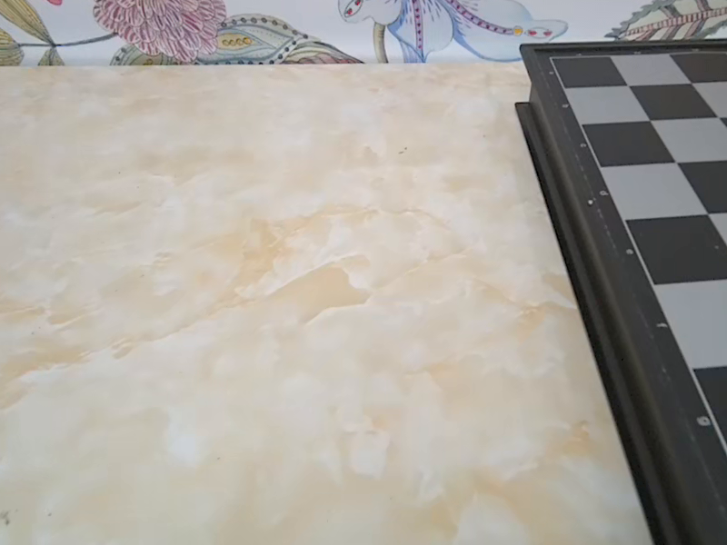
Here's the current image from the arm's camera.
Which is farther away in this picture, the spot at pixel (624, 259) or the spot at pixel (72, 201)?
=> the spot at pixel (72, 201)
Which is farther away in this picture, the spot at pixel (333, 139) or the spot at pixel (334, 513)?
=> the spot at pixel (333, 139)
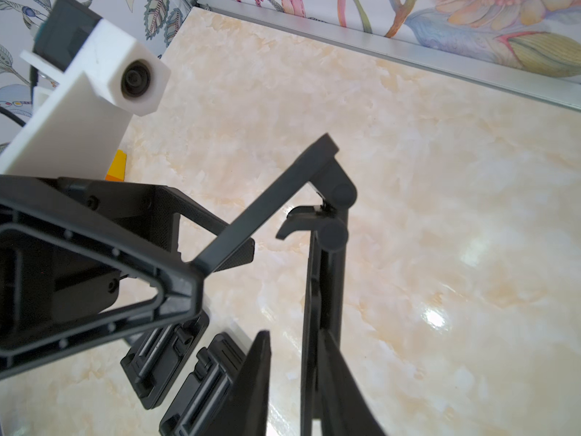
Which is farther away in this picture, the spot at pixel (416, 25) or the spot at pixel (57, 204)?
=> the spot at pixel (416, 25)
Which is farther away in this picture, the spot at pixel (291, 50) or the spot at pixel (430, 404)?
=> the spot at pixel (291, 50)
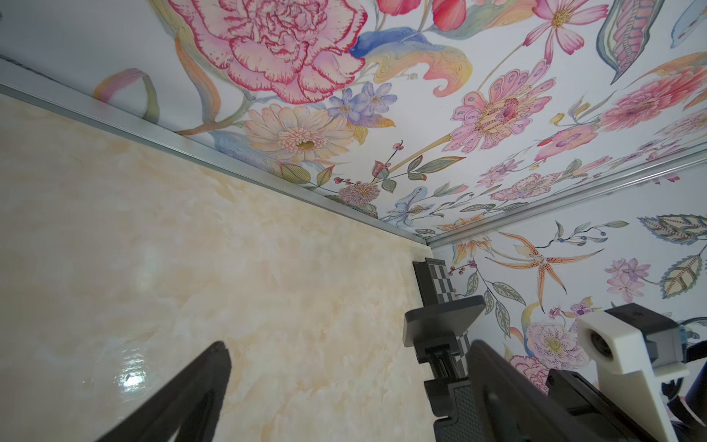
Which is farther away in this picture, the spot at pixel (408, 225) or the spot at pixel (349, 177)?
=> the spot at pixel (408, 225)
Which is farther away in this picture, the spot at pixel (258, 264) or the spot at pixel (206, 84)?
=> the spot at pixel (258, 264)
